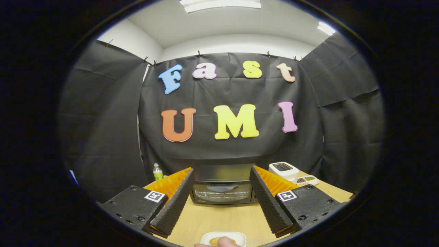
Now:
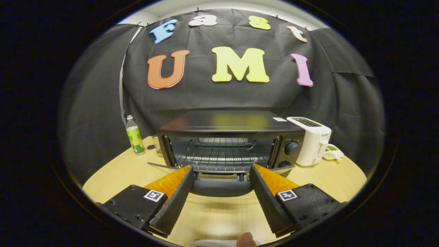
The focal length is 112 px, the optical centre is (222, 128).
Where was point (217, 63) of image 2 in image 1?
[218, 123]
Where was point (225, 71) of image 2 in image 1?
[224, 130]
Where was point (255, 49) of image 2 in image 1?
[248, 105]
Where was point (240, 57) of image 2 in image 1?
[235, 115]
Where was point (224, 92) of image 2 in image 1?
[224, 147]
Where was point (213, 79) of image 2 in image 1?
[215, 137]
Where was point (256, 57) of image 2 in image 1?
[249, 114]
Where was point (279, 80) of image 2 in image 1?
[267, 132]
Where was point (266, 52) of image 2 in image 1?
[257, 106]
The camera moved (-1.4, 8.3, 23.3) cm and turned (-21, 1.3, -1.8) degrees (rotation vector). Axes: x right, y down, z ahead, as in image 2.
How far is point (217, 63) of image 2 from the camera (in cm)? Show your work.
In image 1: (218, 123)
Lens distortion: too large to triangulate
Estimated depth ≈ 55.9 cm
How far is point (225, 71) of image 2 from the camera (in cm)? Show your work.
In image 1: (224, 130)
Lens distortion: too large to triangulate
Estimated depth ≈ 57.0 cm
